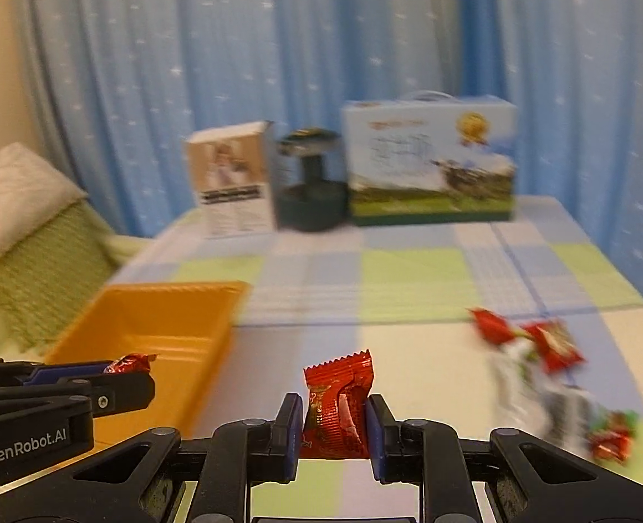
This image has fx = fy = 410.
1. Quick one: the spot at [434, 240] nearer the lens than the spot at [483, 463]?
No
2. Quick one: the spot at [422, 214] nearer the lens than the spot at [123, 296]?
No
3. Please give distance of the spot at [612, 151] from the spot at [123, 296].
908 millimetres
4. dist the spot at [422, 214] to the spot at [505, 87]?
334 millimetres
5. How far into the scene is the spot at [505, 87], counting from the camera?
716 millimetres
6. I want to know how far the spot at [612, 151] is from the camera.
679 millimetres
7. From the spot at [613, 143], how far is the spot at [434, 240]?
472 millimetres
